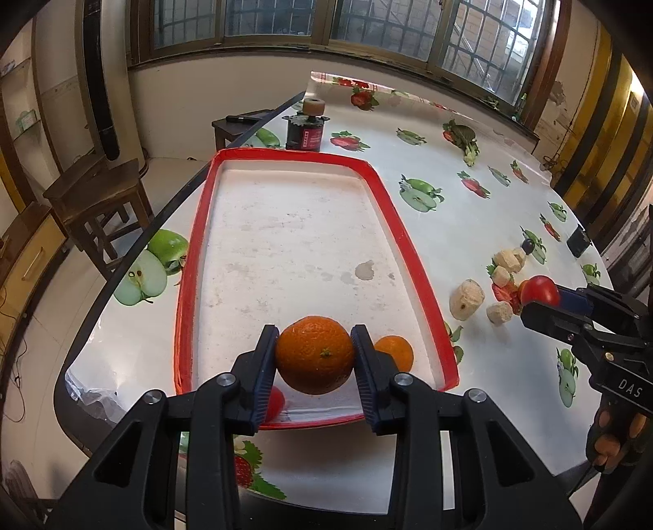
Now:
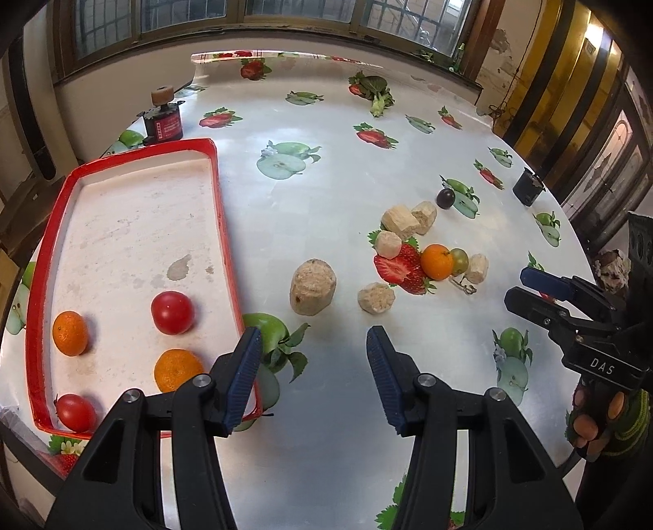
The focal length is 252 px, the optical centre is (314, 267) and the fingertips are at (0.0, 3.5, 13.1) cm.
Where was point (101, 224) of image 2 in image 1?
[264, 212]
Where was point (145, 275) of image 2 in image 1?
[332, 271]
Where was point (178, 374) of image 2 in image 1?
[405, 354]
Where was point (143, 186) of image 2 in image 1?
[303, 187]
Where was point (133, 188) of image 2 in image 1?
[292, 186]
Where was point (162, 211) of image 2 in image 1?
[332, 216]
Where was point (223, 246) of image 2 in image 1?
[408, 259]
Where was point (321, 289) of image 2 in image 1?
[478, 301]
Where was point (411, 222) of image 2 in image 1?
[515, 262]
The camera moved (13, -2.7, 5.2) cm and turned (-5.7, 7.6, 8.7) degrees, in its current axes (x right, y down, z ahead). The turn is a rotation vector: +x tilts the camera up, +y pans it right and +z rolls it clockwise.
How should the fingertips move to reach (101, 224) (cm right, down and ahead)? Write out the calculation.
In image 1: (264, 212)
Lens distortion: too large to triangulate
Depth by eye: about 19.5 cm
Right of the camera: about -22.8 cm
Down from the camera: about -4.7 cm
Offset = (right, down, depth) - fingertips = (-22.8, -4.7, 19.5) - (0.0, 3.5, 13.1) = (-22.8, -8.2, 6.4) cm
Is that point where the fingertips would close? no
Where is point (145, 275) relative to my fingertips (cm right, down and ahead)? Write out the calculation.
In image 1: (332, 271)
Lens distortion: too large to triangulate
Depth by eye: about 18.1 cm
Right of the camera: about -14.5 cm
Down from the camera: about 0.7 cm
Offset = (right, down, depth) - fingertips = (-14.5, 0.7, 18.1) - (0.0, 3.5, 13.1) = (-14.5, -2.8, 5.0) cm
Is that point where the fingertips would close? no
